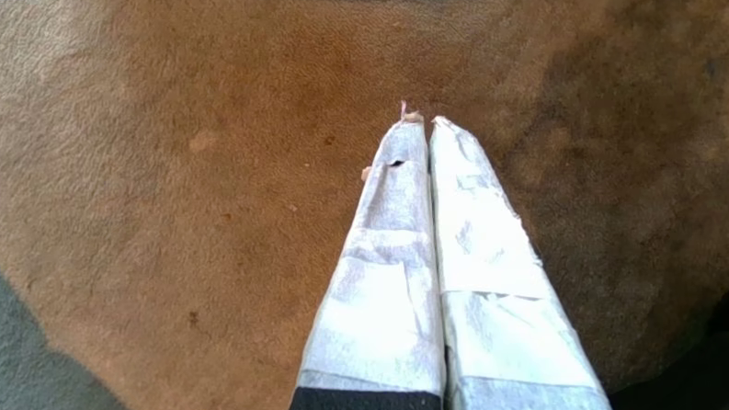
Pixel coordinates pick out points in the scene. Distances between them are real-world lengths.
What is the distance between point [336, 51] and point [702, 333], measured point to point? 0.456 m.
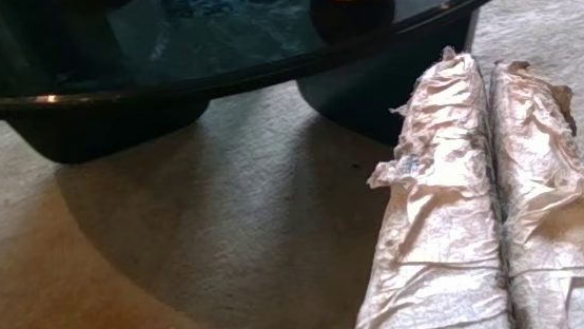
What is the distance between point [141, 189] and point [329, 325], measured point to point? 0.357 m.
